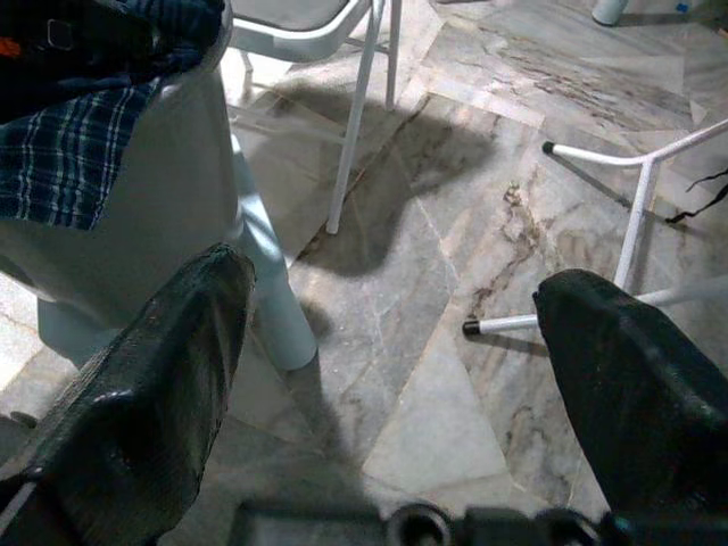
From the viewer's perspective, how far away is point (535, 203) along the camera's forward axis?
1038mm

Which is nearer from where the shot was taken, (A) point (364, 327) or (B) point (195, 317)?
(B) point (195, 317)

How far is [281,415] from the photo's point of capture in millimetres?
770

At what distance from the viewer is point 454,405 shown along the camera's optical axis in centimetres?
79.7

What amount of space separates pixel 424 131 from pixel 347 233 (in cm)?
36.4

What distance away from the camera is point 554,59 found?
4.329 feet

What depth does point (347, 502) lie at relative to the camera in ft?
2.33

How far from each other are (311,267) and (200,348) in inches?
33.26

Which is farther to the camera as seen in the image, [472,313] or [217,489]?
[472,313]

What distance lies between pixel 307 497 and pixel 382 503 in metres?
0.12

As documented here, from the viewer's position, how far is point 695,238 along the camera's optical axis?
3.317 ft

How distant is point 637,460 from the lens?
6.9cm

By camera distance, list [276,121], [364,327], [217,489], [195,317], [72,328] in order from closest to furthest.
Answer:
[195,317], [72,328], [217,489], [364,327], [276,121]

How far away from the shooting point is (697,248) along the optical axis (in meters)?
1.00

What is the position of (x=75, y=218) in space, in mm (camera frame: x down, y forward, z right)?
(-29, 262, -163)

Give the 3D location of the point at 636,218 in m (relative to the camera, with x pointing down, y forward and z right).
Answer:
(-0.094, 0.856, 0.507)

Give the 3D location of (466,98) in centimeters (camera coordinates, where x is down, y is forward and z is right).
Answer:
(-44.6, 120.5, 27.0)

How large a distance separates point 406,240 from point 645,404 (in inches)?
35.36

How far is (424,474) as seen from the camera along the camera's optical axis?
2.422ft

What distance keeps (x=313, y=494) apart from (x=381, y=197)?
0.60 metres

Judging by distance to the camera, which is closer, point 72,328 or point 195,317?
point 195,317

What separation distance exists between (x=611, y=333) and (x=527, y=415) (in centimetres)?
79.9

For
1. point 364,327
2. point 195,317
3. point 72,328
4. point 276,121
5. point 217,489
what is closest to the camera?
point 195,317
